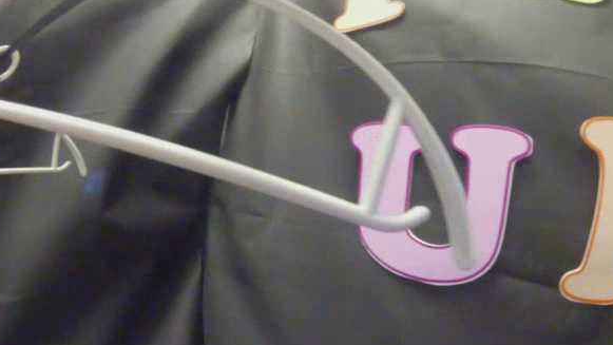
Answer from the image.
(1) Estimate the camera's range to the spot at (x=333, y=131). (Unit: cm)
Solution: From where the picture was taken, the spot at (x=333, y=131) is about 63.2 centimetres away.
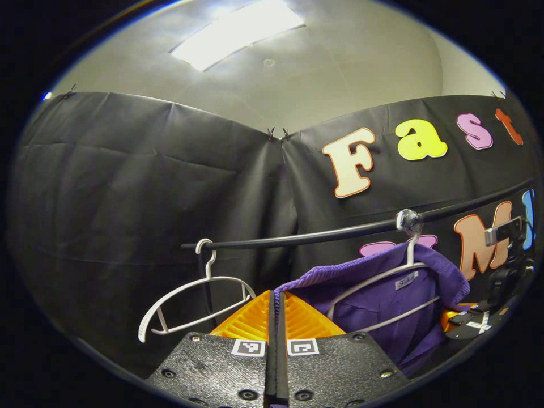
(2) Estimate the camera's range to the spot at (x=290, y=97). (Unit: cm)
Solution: From where the picture was taken, the spot at (x=290, y=97) is about 138.7 centimetres away.
